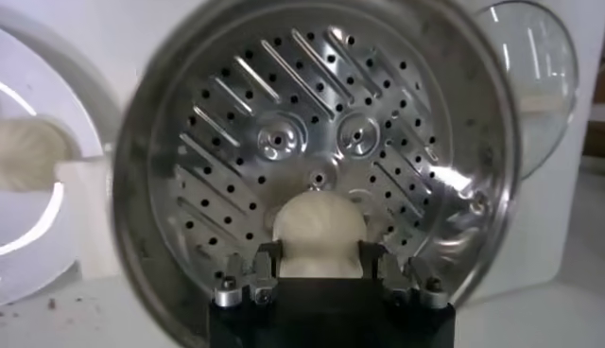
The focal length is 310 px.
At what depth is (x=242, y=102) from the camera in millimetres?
243

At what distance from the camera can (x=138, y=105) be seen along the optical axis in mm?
183

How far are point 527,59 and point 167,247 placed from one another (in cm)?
55.8

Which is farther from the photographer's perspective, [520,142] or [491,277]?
[491,277]

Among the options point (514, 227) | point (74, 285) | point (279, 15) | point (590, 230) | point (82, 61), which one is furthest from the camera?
point (590, 230)

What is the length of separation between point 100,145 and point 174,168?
15.7 centimetres

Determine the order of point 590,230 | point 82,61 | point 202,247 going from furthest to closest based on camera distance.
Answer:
point 590,230 → point 82,61 → point 202,247

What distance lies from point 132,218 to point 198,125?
82mm

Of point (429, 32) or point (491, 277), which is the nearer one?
point (429, 32)

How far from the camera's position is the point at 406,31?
247mm

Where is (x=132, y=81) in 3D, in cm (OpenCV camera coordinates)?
(-19.6, -10.6, 34.8)

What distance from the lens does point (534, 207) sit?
0.557 metres

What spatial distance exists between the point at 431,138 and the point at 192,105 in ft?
0.710

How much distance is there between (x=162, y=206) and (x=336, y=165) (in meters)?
0.145

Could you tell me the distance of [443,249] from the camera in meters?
0.293

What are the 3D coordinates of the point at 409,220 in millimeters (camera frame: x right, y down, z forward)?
(103, 45, 306)

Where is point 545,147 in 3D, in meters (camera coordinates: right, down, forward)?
(0.410, -0.048, 0.524)

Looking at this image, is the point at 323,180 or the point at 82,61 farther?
the point at 82,61

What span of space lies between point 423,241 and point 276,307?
0.217 metres

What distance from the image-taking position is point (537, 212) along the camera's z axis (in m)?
0.561

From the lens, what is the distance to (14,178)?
1.108ft

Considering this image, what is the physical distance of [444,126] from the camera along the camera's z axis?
0.936ft

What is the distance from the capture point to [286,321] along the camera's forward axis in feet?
0.437
